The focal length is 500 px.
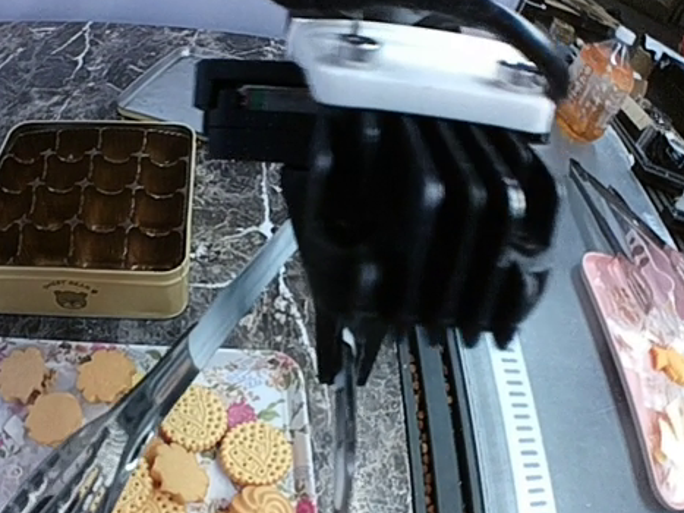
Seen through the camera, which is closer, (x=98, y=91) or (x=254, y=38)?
(x=98, y=91)

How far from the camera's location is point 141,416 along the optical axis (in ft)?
0.439

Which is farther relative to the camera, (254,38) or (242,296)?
(254,38)

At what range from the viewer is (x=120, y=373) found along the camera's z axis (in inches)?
12.25

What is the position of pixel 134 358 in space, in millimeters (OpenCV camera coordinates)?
(-148, 72, 332)

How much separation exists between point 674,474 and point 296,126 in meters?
0.482

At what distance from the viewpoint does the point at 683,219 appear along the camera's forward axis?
0.683 m

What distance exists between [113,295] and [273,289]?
0.134m

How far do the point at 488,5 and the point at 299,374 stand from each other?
31.7 centimetres

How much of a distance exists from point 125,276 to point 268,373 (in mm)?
126

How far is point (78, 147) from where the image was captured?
402 millimetres

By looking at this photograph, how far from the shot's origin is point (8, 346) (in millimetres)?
303

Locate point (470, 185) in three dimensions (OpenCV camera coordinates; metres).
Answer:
(0.014, -0.008, 0.055)

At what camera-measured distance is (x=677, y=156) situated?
261.2 cm

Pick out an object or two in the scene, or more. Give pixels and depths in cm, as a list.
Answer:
- flowered tray (248, 377): 35.6 cm
- gold tin (72, 268): 31.3 cm
- cookies (216, 436): 30.9 cm

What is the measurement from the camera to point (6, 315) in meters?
0.331

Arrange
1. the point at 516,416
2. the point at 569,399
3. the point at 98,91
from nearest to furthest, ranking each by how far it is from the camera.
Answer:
the point at 516,416
the point at 569,399
the point at 98,91

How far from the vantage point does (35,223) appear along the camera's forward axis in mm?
339
